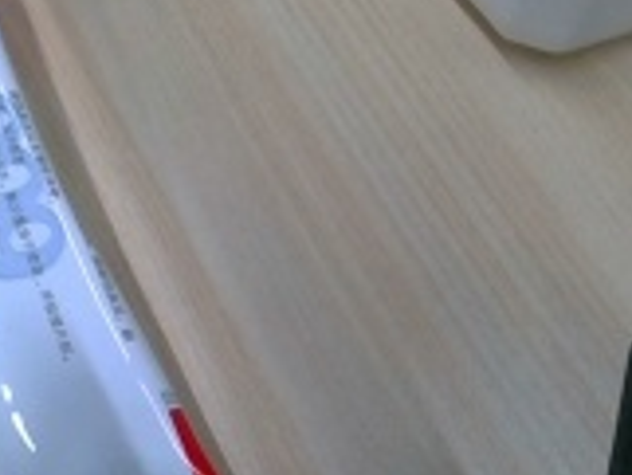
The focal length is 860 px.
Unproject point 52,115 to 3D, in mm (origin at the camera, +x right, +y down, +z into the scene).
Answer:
(-47, -22, 150)

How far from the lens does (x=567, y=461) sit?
0.429 feet

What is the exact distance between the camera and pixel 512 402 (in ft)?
0.440

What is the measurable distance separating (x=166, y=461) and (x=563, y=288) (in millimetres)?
71

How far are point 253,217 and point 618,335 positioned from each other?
0.202 ft

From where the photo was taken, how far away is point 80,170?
146 millimetres

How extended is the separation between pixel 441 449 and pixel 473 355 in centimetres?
1.6

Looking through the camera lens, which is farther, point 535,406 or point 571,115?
point 571,115

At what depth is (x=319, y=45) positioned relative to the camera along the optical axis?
0.530 ft

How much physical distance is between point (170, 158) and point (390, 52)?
0.149ft

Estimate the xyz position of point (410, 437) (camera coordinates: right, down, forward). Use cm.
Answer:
(1.4, 3.1, 13.0)

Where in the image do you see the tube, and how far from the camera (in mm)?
(13, 245), 120 mm

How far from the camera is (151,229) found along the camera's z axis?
14.2 centimetres

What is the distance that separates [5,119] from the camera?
0.128 metres

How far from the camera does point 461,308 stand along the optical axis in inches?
5.53

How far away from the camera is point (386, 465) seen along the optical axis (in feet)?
0.419

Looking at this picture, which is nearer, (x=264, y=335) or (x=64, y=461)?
(x=64, y=461)
